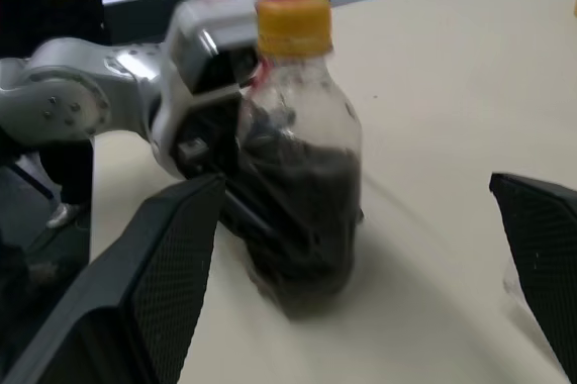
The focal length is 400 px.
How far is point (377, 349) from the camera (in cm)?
19.3
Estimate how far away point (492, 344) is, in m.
0.188
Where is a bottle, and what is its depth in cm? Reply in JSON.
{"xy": [298, 127], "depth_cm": 16.5}
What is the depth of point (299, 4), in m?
0.146
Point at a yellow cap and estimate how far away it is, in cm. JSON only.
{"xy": [294, 20], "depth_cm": 14.6}
